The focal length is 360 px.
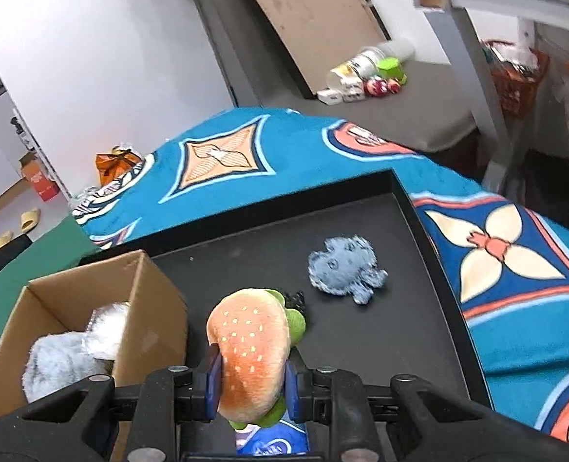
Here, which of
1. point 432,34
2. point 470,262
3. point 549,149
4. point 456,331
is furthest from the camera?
point 432,34

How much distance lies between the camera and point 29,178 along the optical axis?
5.748 ft

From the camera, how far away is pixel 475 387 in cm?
21.2

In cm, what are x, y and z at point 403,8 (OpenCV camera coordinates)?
(31.3, -57.7, 77.3)

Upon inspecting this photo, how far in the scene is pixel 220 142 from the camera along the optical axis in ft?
2.016

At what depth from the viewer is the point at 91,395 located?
0.071 meters

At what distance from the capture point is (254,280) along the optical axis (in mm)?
358

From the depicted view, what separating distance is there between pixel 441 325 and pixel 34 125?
61.39 inches

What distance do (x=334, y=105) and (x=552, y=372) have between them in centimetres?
62.2

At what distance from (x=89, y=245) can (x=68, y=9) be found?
1.227m

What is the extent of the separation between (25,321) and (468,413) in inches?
14.18

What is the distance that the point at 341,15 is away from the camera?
80.4cm

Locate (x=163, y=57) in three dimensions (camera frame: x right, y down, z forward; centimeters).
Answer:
(-51.9, -79.3, 143.5)

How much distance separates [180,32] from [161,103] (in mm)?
351

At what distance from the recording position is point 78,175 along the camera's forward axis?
139.3 cm

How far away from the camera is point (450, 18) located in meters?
0.321

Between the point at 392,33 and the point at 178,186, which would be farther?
the point at 392,33

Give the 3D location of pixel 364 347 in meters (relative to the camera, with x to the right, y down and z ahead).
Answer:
(0.065, 0.092, 0.276)

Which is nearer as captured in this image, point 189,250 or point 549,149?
point 189,250

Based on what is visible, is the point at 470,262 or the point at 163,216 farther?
the point at 163,216

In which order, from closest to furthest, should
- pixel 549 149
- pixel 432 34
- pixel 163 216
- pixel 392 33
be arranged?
pixel 163 216 < pixel 549 149 < pixel 432 34 < pixel 392 33

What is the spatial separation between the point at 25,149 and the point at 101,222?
88.62 inches

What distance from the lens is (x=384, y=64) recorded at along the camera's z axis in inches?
28.16
